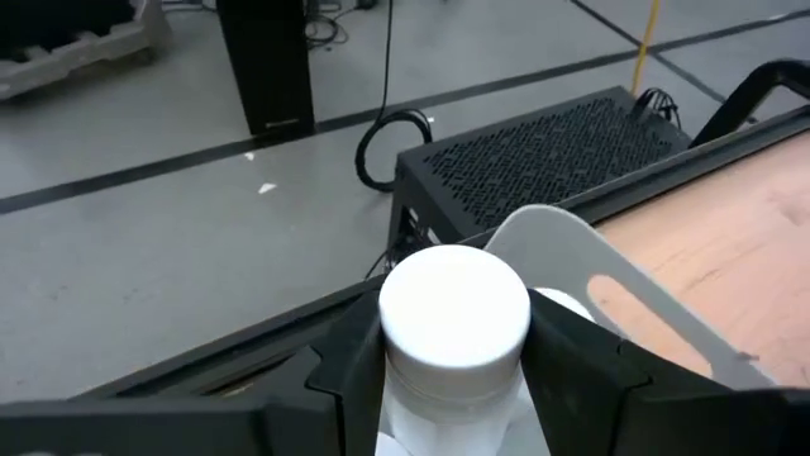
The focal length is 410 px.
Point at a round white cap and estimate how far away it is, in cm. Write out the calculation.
Location: (453, 297)
Edges: (454, 246), (454, 399)
Size in pixels = 399 - 246 = 153 px
Physical size ~ 3.7 cm
Distance from the camera = focal length * physical size / size in pixels = 410 * 3.7 / 153 = 9.9 cm
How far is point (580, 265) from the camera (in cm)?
18.1
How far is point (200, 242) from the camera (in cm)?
121.7
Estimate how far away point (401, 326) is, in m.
0.09
